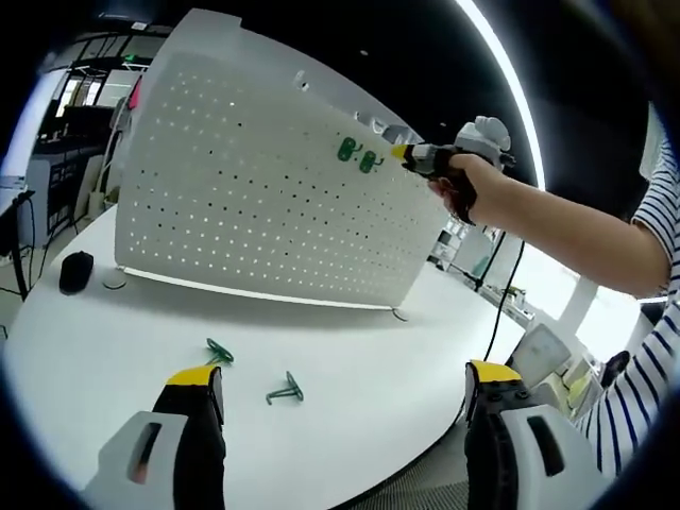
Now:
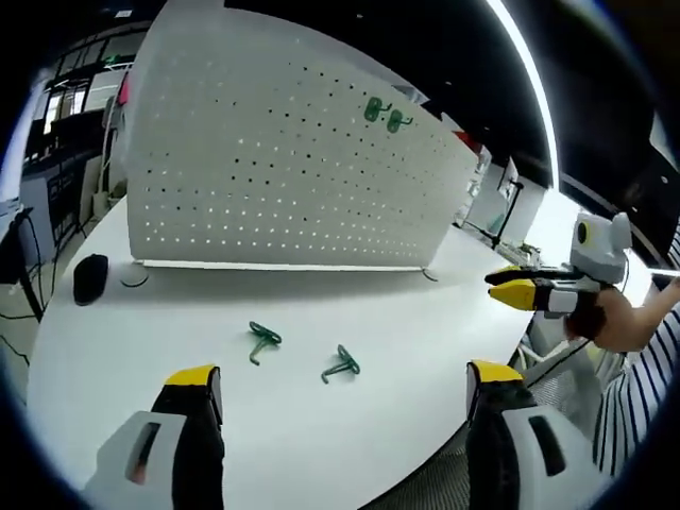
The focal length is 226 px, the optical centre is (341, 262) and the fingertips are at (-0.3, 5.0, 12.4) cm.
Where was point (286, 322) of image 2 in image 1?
[242, 343]
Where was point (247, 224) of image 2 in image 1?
[219, 249]
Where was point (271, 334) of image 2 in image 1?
[224, 351]
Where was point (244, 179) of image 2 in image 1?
[221, 208]
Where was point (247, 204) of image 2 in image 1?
[221, 231]
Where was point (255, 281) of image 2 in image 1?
[221, 302]
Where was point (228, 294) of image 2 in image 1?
[194, 311]
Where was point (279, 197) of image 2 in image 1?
[251, 228]
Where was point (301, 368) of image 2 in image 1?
[248, 387]
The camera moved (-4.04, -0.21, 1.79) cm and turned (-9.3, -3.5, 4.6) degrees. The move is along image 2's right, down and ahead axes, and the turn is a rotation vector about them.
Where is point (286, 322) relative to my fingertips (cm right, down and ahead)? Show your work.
Match in image 1: (242, 343)
Lens distortion: too large to triangulate
Depth by eye: about 29.7 cm
Right of the camera: about -7.6 cm
Down from the camera: about 8.3 cm
From the fingertips = (right, down, depth) - fingertips = (-7.6, 8.3, 29.7) - (-0.3, 5.0, 12.4) = (-7.3, 3.3, 17.3) cm
Between the fingers? no
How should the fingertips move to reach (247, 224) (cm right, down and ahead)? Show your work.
Match in image 1: (219, 249)
Lens distortion: too large to triangulate
Depth by eye: about 32.4 cm
Right of the camera: about -14.7 cm
Down from the camera: about -5.8 cm
From the fingertips = (right, down, depth) - fingertips = (-14.7, -5.8, 32.4) - (-0.3, 5.0, 12.4) = (-14.4, -10.8, 20.0) cm
Between the fingers? no
